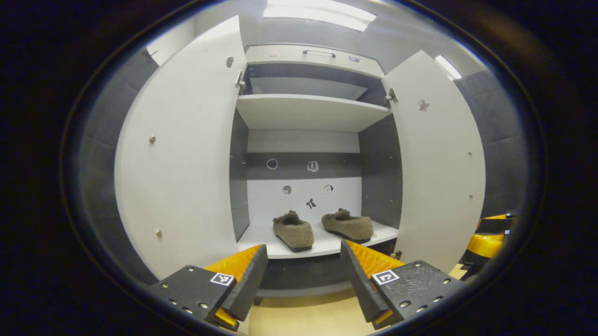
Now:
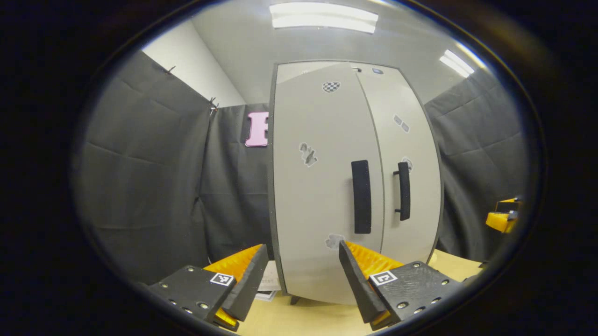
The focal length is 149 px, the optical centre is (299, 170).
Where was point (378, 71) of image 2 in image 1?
[354, 59]
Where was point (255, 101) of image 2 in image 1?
hidden
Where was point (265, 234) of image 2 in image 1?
hidden
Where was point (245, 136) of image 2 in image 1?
hidden
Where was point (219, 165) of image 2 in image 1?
hidden
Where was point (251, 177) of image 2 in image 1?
hidden
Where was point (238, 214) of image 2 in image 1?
hidden
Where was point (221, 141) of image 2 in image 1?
hidden
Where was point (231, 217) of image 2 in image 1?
hidden
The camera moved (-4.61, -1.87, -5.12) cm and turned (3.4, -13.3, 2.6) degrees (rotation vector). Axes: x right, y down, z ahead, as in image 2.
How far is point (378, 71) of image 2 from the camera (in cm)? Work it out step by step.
Match in image 1: (354, 59)
Lens distortion: too large to triangulate
Depth ≈ 41.4 cm
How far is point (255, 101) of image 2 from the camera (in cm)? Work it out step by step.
Match in image 1: hidden, so can't triangulate
Depth ≈ 263.4 cm
